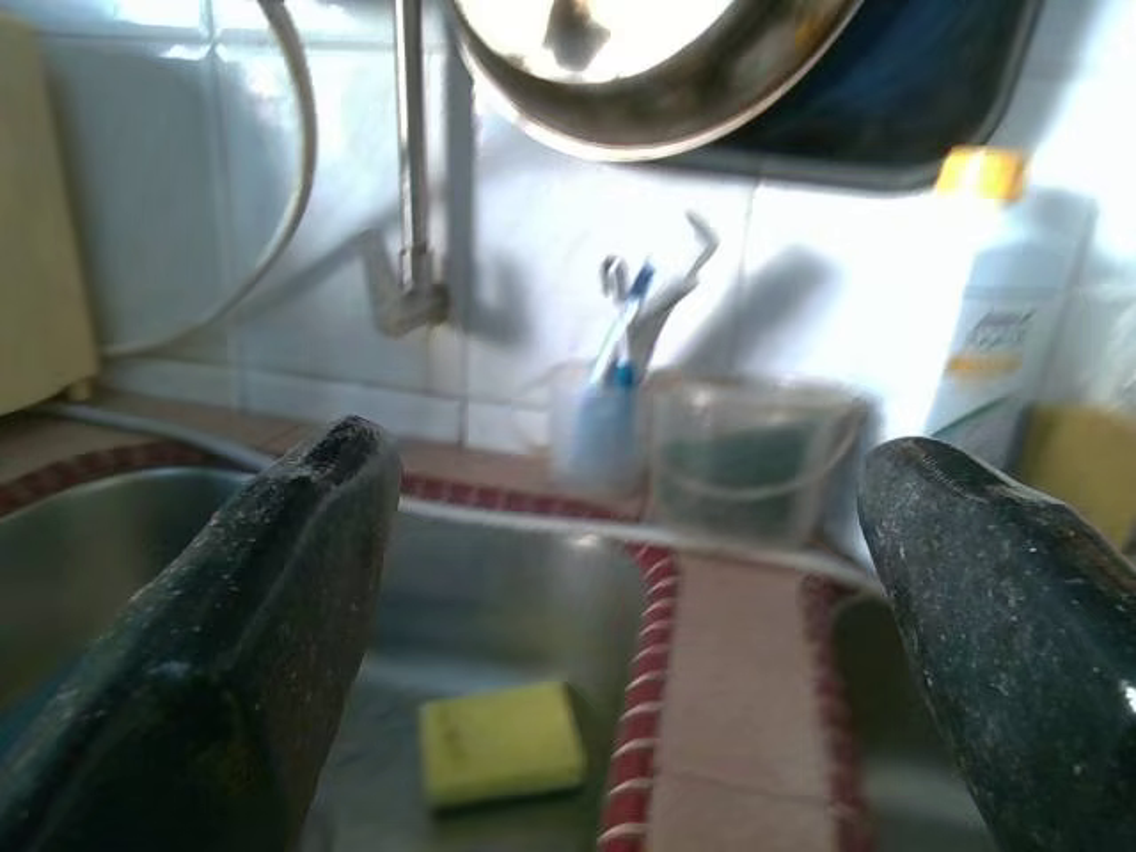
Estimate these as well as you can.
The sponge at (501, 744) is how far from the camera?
Around 443 mm.
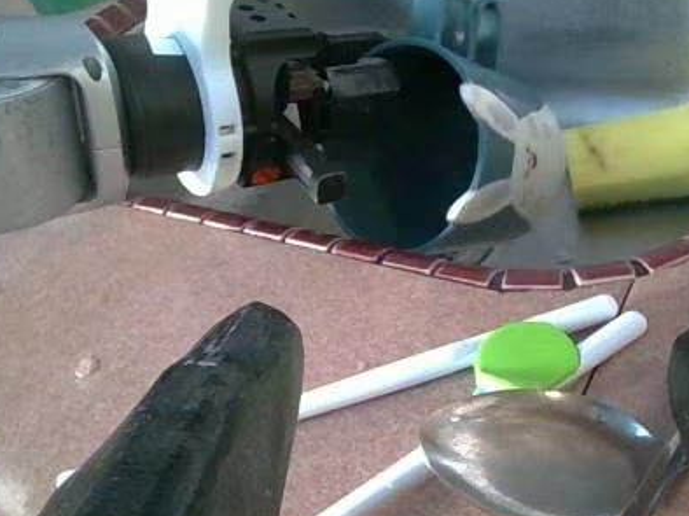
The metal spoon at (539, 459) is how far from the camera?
Around 154 mm.
